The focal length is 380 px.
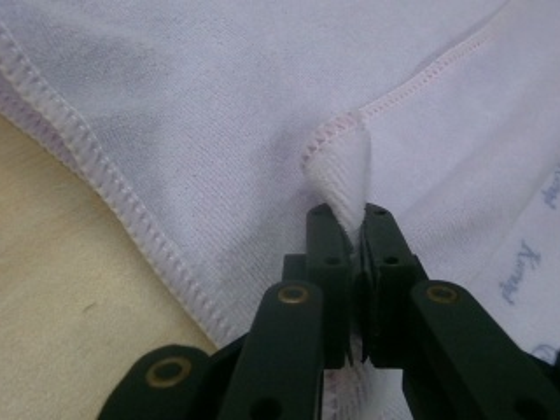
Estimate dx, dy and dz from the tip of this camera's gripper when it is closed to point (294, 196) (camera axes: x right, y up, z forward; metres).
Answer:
(-0.015, 0.010, 0.002)

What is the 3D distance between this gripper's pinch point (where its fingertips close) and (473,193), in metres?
0.058

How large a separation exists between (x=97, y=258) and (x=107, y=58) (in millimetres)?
52

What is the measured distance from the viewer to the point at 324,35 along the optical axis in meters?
0.156

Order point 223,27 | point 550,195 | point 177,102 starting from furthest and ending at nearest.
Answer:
point 550,195
point 223,27
point 177,102

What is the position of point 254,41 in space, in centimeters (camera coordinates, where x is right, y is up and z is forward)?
(-0.9, 6.0, 13.4)

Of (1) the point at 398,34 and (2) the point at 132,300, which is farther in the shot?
(1) the point at 398,34

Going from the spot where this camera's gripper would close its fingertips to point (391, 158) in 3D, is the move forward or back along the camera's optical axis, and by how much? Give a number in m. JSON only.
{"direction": "forward", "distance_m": 0.027}

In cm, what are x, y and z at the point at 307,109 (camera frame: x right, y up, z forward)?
(1.0, 3.6, 13.4)

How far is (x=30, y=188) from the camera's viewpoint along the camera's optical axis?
10.2 cm

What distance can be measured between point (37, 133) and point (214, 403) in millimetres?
72

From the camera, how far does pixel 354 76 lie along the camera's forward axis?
153mm

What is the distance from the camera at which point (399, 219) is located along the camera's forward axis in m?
0.123

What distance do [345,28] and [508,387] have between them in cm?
15.4

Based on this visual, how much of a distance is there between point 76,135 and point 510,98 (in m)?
0.184

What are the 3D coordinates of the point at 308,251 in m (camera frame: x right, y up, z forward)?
(0.007, -0.009, 0.083)

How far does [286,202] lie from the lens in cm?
11.0

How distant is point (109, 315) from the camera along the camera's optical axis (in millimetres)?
95

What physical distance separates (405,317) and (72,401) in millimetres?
75

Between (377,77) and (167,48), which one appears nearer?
(167,48)

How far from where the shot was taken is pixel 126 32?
107mm

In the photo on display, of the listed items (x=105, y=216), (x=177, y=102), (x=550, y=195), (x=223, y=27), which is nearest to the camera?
(x=105, y=216)

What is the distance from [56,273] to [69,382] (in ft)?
0.083

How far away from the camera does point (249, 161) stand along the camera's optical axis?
0.360 ft

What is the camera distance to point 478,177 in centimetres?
14.2

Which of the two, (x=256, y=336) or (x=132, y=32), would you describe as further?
(x=132, y=32)

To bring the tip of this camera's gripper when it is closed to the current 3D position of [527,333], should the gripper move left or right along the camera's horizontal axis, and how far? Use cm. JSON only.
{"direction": "right", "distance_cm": 5.6}
